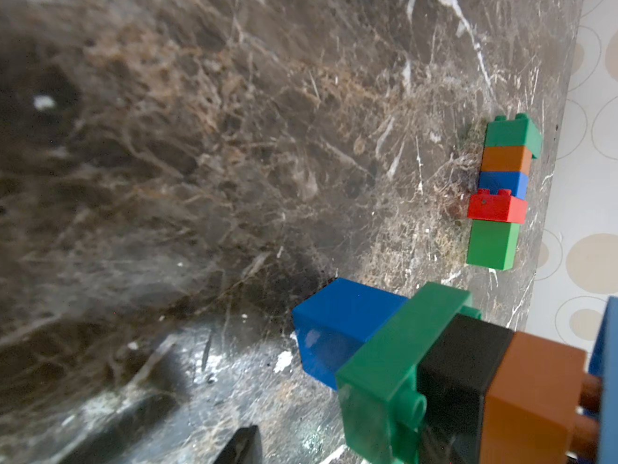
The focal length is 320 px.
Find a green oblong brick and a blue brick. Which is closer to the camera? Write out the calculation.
Green oblong brick: pixel (382, 402), depth ≈ 8.8 cm
Blue brick: pixel (338, 318), depth ≈ 12.3 cm
Compare the depths: 8.8 < 12.3
Closer: green oblong brick
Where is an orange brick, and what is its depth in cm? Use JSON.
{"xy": [532, 397], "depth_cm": 8.2}
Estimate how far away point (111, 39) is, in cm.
7.4
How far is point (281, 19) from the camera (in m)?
0.107
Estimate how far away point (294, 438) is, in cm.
14.8
